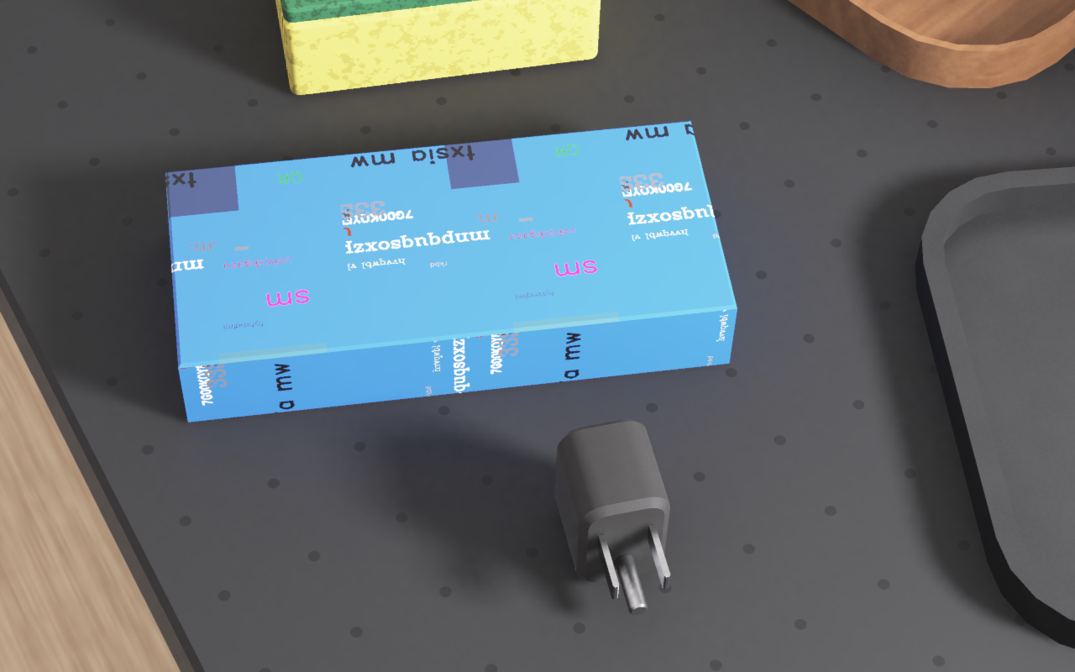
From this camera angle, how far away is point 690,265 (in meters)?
0.609

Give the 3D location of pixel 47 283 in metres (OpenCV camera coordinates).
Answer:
(-0.135, -0.014, 0.634)

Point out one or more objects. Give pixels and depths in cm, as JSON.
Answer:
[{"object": "charger", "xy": [613, 506], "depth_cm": 55.4}]

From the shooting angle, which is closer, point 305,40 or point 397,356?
point 397,356

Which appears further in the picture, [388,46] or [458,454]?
[388,46]

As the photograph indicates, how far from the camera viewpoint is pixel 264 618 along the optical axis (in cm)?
57.3

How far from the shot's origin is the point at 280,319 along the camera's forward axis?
1.955ft

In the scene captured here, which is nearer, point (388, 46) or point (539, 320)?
point (539, 320)

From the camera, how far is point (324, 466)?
600 millimetres

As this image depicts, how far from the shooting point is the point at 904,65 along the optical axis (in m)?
0.683

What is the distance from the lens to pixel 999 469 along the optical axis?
589 millimetres

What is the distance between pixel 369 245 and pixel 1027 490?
183mm

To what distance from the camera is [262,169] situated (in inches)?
24.65

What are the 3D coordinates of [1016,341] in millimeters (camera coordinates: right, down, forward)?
(130, 1, 625)

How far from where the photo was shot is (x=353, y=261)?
60.8 cm

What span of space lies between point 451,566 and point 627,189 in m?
0.116

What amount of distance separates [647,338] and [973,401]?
0.087 metres

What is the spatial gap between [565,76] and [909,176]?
0.105 meters
